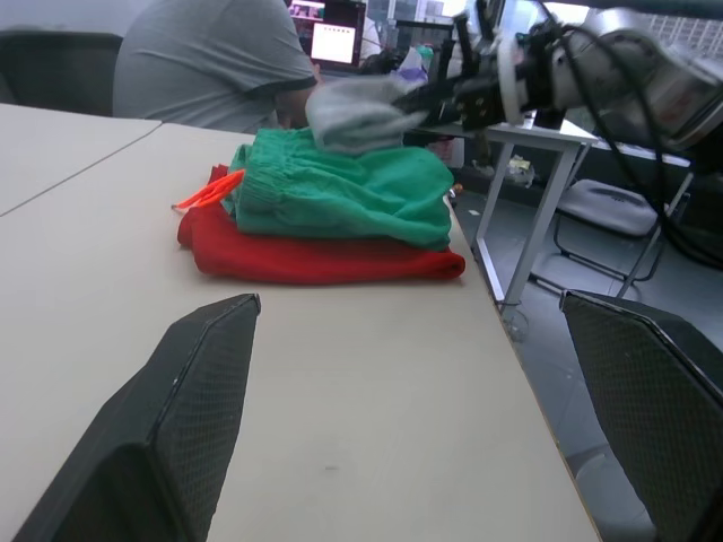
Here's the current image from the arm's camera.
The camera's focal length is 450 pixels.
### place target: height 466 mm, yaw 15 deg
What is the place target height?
466 mm

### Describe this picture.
A wrist or gripper camera looks over a pale table with folded red and green clothing, while another robot arm holds a grey cloth above the pile in an office.

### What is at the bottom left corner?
It is a dark gripper finger with a textured inner surface.

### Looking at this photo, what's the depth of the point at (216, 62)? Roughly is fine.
approx. 34 inches

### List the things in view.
There are folded red and green garments, a grey cloth, a robot arm, black gripper fingers, a table, a person, a monitor and a folding chair.

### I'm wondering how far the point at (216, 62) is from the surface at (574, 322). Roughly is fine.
approx. 37 inches

